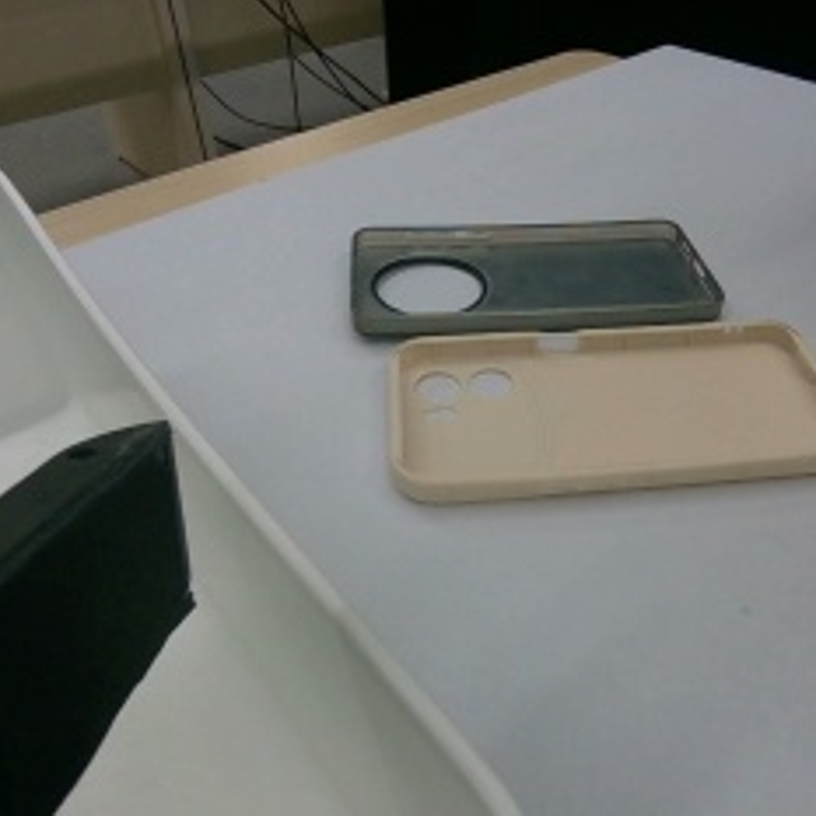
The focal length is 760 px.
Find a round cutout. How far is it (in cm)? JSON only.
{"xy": [422, 285], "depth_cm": 36.3}
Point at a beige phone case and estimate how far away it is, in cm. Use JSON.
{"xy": [611, 408], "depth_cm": 29.3}
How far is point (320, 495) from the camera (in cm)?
25.7
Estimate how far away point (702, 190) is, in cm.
44.2
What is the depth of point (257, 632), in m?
0.18
